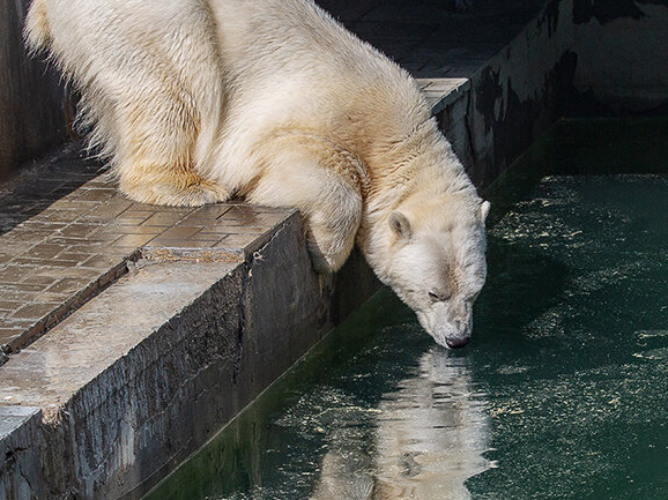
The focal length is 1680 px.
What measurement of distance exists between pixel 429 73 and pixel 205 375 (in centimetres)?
372

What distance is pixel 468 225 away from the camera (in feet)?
22.5

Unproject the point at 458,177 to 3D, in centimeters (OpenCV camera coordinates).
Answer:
(52, -31, 708)

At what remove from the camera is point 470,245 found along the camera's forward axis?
682 cm

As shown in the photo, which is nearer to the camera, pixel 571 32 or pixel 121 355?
pixel 121 355

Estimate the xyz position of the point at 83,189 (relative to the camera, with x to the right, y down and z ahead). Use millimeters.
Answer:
(-1086, -259, 7407)

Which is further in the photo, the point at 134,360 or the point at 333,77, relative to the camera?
the point at 333,77

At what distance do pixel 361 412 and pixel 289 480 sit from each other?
0.68 meters

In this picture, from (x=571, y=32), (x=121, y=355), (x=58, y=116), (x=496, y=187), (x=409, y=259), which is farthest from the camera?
(x=571, y=32)

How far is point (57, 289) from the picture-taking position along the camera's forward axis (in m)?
6.01

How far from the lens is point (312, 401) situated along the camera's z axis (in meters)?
6.57

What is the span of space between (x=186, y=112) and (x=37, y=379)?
2133mm

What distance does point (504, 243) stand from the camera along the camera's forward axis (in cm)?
864

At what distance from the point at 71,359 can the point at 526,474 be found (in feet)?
5.18

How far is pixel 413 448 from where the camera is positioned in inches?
237

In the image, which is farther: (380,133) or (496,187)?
(496,187)

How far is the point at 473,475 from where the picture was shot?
18.8 ft

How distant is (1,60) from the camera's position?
7.51 m

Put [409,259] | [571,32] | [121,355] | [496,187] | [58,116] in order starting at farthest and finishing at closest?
[571,32] → [496,187] → [58,116] → [409,259] → [121,355]

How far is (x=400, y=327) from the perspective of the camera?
750 cm

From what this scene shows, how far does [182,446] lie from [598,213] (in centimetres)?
386

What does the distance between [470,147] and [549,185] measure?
29.4 inches

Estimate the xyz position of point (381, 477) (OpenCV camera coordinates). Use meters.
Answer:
(0.17, 0.79, 5.79)
